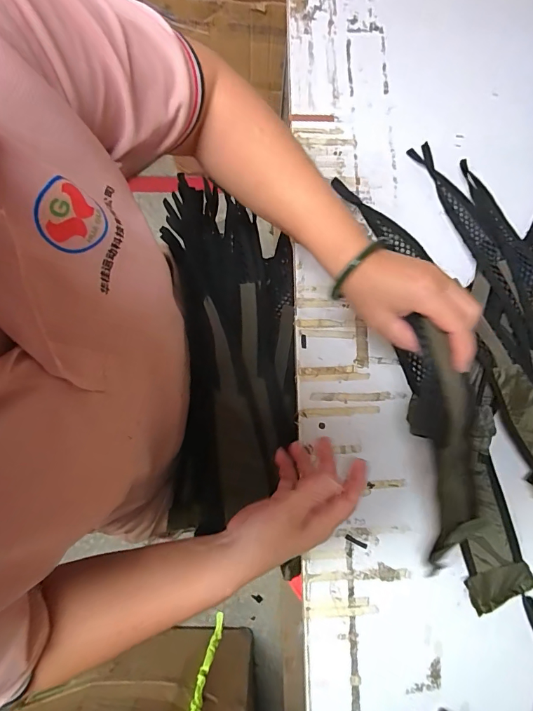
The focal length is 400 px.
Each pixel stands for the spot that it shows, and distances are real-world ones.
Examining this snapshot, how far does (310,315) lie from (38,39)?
0.376 metres

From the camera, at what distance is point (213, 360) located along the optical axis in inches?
19.41

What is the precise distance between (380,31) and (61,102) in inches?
23.10

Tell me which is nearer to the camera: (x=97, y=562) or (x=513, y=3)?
(x=97, y=562)

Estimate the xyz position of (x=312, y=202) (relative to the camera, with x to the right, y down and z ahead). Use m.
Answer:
(0.040, -0.134, 0.349)

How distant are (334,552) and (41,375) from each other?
0.383 m

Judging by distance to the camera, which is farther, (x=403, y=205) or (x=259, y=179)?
(x=403, y=205)

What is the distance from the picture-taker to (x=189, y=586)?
0.336 meters

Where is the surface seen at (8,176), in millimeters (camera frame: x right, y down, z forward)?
(-135, -94, 208)

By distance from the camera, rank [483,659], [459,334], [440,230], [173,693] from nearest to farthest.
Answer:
[459,334] → [483,659] → [440,230] → [173,693]

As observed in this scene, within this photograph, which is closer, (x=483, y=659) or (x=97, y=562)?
(x=97, y=562)

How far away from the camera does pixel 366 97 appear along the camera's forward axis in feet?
1.893

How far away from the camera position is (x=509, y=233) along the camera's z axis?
52.1cm

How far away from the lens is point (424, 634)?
0.450 meters

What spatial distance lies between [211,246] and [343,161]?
224mm

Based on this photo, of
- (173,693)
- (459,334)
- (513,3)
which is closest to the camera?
(459,334)

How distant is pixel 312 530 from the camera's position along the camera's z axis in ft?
1.163

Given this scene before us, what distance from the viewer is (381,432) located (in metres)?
0.493

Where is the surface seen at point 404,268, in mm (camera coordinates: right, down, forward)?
(113, -71, 325)

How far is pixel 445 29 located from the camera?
60.8 centimetres

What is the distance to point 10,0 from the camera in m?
0.194

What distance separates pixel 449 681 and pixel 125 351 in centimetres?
50.1

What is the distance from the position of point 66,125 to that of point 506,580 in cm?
59.7
